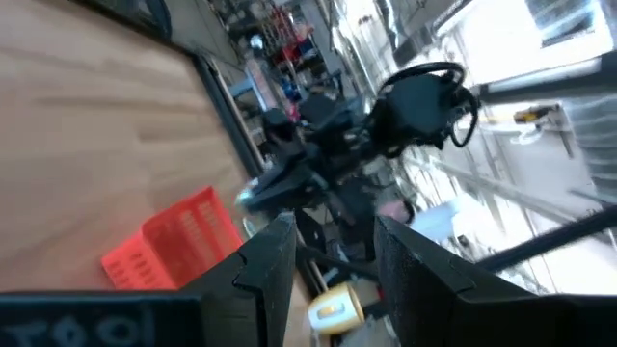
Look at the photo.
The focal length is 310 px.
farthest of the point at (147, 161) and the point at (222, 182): the point at (222, 182)
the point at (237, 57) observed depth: 4295 mm
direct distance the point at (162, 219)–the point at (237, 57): 4460 mm
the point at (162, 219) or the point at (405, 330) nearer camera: the point at (405, 330)
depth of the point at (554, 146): 2501 mm
